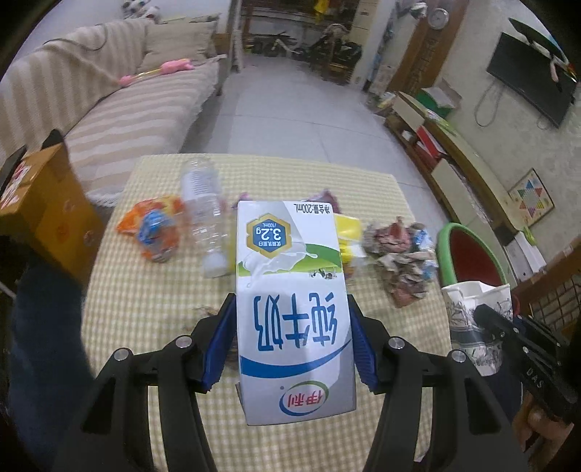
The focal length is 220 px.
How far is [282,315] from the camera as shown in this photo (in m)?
0.091

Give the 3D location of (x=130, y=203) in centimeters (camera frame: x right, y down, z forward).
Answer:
(-25.3, -6.4, 28.2)

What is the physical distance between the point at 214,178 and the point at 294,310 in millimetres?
239

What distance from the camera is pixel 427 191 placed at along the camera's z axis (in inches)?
51.98

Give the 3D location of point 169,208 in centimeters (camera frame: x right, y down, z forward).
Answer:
(-13.9, -4.0, 22.6)

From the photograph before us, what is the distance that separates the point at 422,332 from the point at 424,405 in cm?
11.0

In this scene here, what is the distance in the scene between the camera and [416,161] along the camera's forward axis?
1.444 m

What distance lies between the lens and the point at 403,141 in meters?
1.555

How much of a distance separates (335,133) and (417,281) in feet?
4.877

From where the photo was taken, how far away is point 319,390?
0.079 metres

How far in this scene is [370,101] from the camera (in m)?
2.002

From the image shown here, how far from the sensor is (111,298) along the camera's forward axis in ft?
0.667

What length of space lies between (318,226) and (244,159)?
0.327 metres

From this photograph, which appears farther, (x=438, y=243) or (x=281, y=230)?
(x=438, y=243)

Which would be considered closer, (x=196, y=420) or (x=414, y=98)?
(x=196, y=420)

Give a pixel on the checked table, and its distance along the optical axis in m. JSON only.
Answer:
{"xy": [153, 309], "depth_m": 0.213}

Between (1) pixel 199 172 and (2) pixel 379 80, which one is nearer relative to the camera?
(1) pixel 199 172

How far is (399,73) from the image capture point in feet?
5.852
